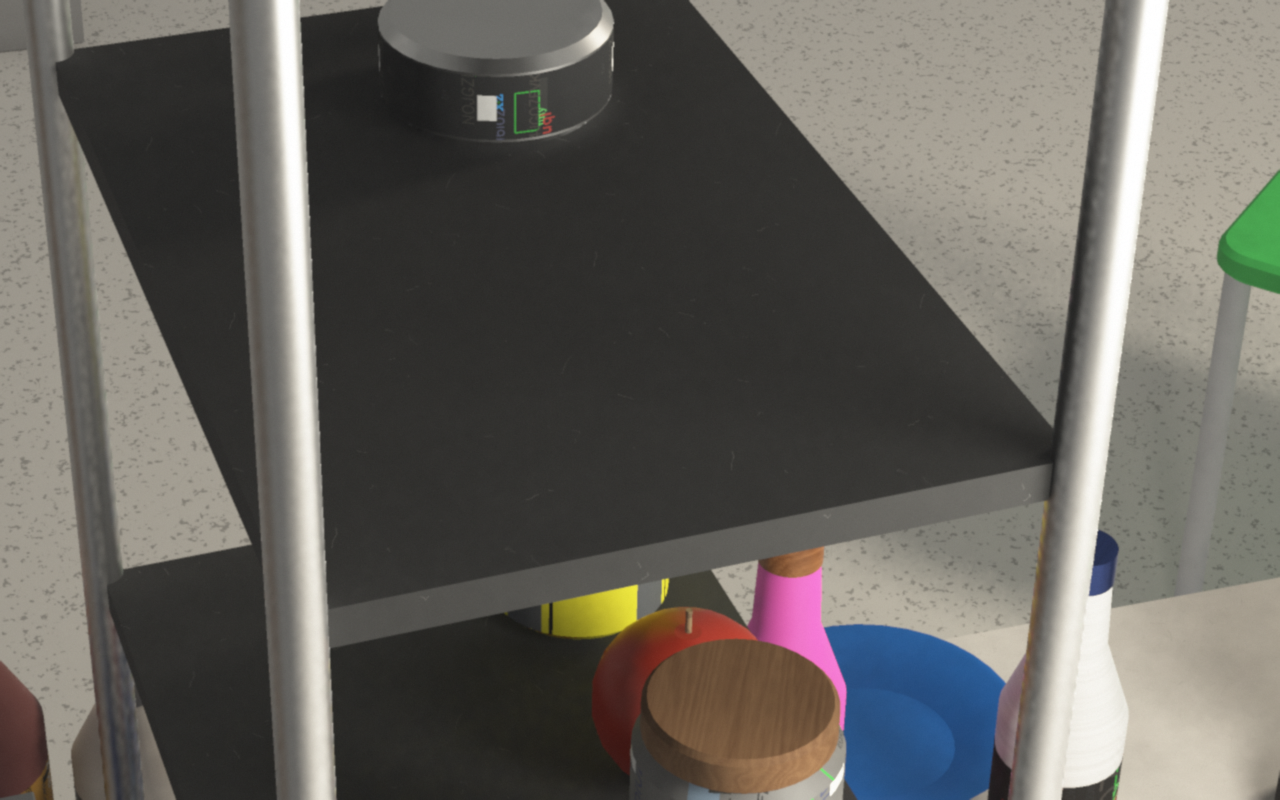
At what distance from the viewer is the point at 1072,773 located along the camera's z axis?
1.346 m

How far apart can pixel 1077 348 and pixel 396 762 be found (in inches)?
15.26

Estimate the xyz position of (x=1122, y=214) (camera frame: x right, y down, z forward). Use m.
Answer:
(0.137, -0.053, 0.834)

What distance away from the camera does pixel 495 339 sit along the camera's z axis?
93.9cm

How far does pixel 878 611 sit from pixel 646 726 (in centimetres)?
216.2

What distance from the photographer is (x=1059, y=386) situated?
2.874ft

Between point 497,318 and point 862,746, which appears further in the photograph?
point 862,746

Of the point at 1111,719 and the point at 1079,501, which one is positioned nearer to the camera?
the point at 1079,501

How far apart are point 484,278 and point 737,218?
9.5 cm

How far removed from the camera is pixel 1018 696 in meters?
1.347

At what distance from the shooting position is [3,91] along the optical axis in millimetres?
4057

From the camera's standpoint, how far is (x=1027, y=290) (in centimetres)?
367.9

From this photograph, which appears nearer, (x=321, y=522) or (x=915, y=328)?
(x=321, y=522)

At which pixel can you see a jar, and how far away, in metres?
(738, 727), 0.976 metres

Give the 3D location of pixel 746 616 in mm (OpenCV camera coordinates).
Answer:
(113, 230, 3114)

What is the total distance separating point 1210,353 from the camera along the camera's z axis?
356.6 cm

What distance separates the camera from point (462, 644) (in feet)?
3.936

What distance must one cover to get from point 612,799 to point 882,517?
0.937 feet
